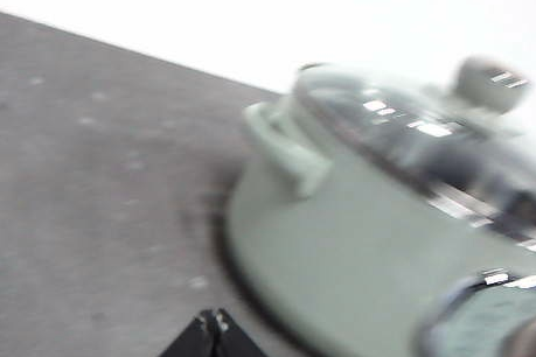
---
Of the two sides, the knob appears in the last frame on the right.
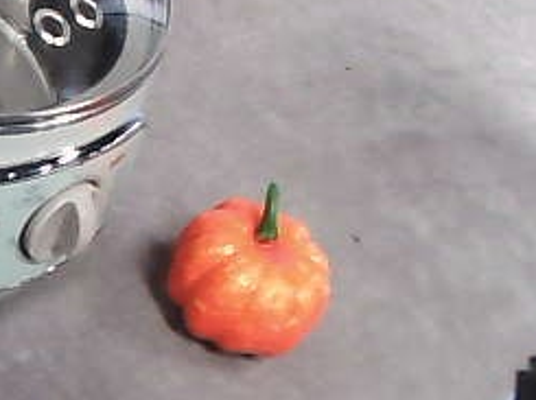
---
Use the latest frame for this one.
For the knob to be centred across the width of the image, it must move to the right.
